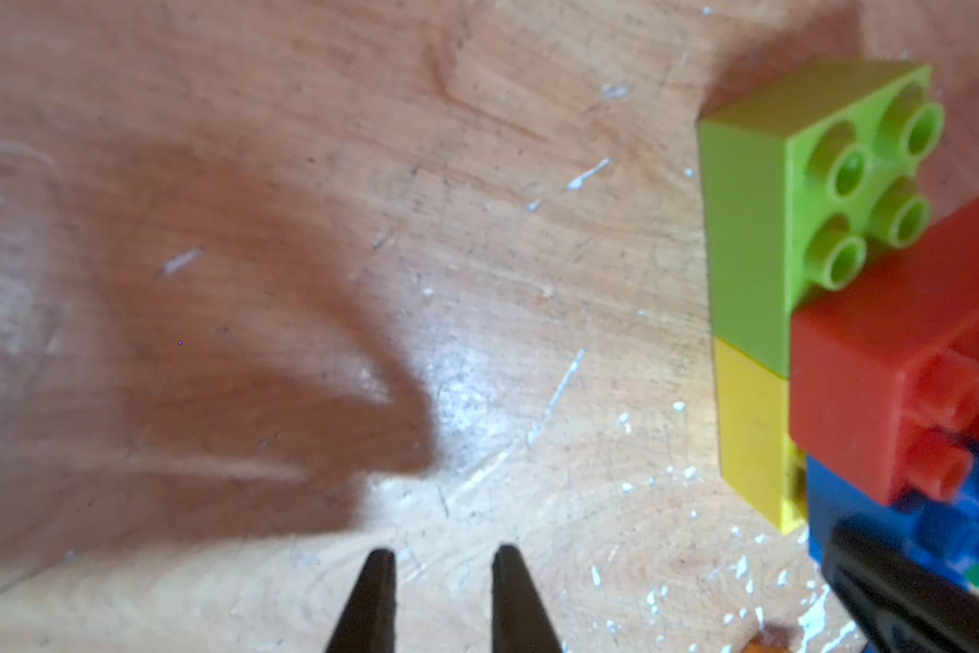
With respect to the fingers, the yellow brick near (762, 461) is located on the right.
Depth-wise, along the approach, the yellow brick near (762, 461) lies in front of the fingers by 3.3 cm.
